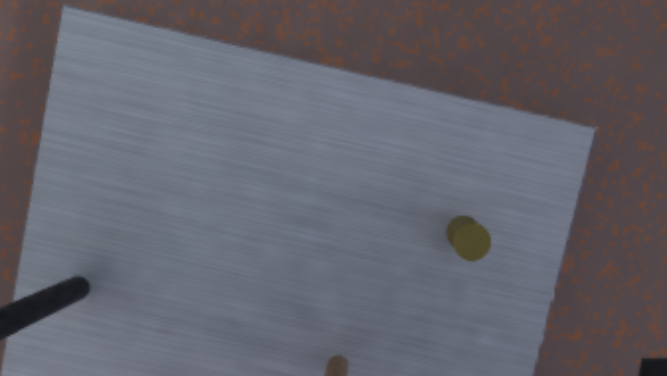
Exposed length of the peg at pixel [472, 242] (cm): 1.9 cm
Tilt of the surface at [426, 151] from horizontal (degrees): 0°
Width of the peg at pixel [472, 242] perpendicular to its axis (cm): 0.7 cm
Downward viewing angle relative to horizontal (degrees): 86°
